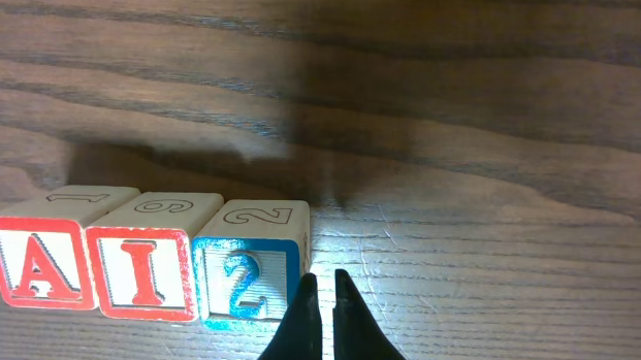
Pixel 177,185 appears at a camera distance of 118 millimeters.
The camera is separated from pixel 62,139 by 115 millimeters.
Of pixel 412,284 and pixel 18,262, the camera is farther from pixel 412,284.
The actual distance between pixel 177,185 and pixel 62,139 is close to 43 millimeters.
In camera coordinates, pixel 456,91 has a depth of 104 millimeters.
